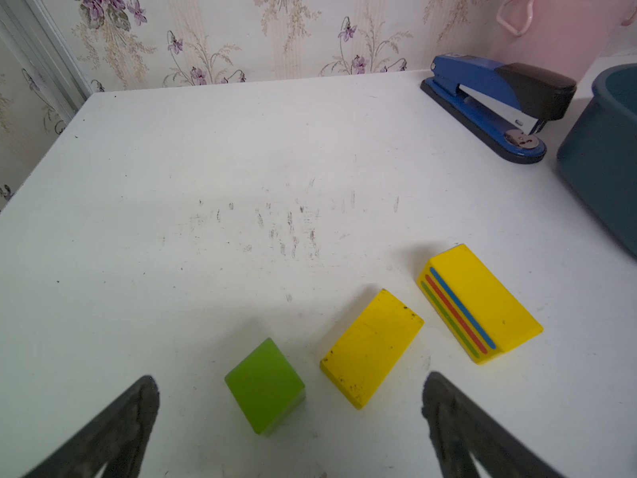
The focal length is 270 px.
1. Taking the green block at (265, 384) as the fixed target, in which direction, right or left, must the blue stapler at (531, 88) travel within the frame?
Left.
2. is the green block at (265, 384) closer to the camera than the blue stapler at (531, 88) or farther? one word please
Closer.
3. To be placed on the blue stapler at (531, 88), does the green block at (265, 384) have to go down or up in the frame?
Up.
